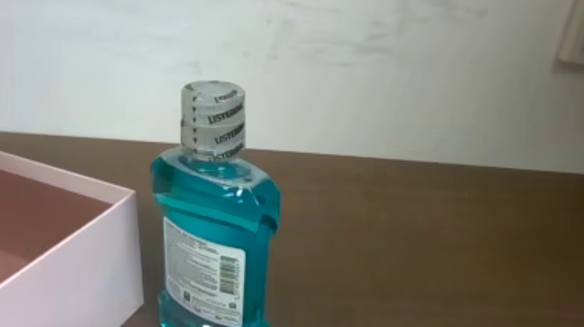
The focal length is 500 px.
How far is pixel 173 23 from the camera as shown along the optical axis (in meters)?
0.567

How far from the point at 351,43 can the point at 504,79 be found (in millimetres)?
190

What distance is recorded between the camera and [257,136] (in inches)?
24.73

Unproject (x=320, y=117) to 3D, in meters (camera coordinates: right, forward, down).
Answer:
(0.035, 0.621, -0.055)

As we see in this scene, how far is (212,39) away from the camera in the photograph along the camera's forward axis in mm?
576

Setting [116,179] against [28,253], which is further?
[116,179]

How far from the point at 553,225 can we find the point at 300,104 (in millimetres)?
312

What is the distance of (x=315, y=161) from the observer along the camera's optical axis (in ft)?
2.031

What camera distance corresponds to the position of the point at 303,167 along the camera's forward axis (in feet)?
1.972

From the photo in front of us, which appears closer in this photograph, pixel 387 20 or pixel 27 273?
pixel 27 273

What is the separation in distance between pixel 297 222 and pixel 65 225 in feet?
0.703

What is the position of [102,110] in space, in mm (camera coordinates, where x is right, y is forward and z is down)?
(-228, 606, -63)

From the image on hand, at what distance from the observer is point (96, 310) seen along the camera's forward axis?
0.304 m

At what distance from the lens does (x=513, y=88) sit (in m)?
0.612

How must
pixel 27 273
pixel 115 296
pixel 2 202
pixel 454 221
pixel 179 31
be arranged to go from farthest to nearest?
1. pixel 179 31
2. pixel 454 221
3. pixel 2 202
4. pixel 115 296
5. pixel 27 273

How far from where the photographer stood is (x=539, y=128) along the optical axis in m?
0.636

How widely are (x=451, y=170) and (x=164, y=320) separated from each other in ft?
1.432

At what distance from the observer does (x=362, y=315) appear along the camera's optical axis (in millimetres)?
368

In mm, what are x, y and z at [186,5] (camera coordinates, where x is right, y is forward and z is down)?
(-116, 560, -172)

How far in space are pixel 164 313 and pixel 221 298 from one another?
0.058m

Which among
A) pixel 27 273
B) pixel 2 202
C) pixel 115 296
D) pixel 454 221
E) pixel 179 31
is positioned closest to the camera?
pixel 27 273

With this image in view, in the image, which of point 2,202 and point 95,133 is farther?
point 95,133

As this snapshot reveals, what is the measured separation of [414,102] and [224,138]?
41.4cm
